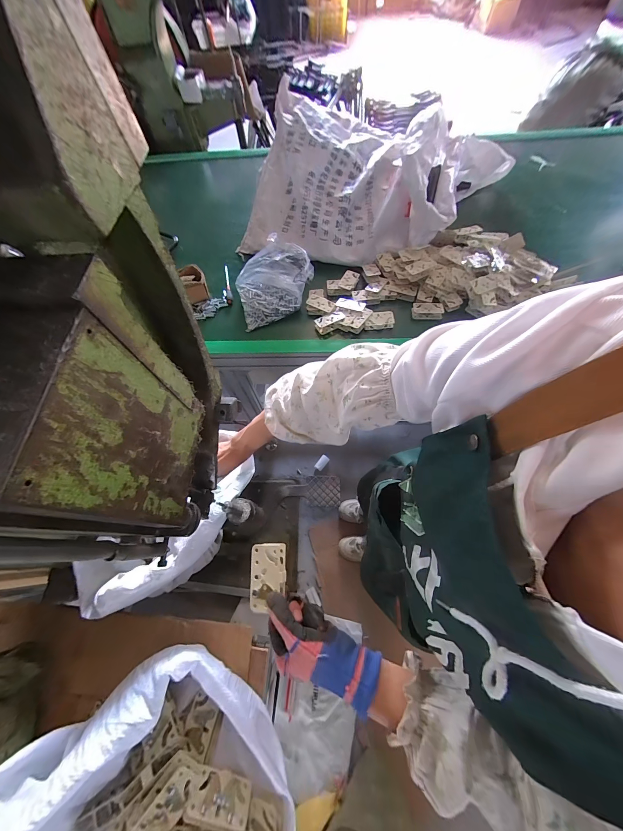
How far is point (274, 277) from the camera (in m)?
0.740
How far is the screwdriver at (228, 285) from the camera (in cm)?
86.7
